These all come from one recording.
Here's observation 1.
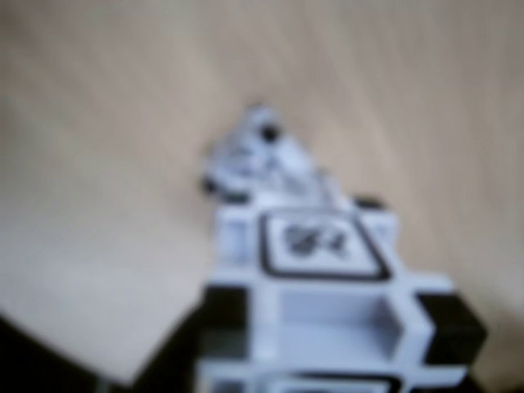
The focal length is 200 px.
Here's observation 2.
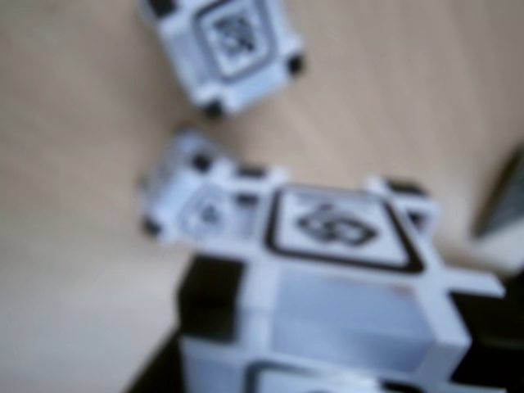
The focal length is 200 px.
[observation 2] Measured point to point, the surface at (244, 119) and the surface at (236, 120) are 8 mm apart.
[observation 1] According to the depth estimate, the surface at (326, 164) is 169 mm from the camera.
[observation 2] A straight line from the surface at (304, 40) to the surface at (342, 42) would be 26 mm long.
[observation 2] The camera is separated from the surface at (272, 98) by 160 mm.
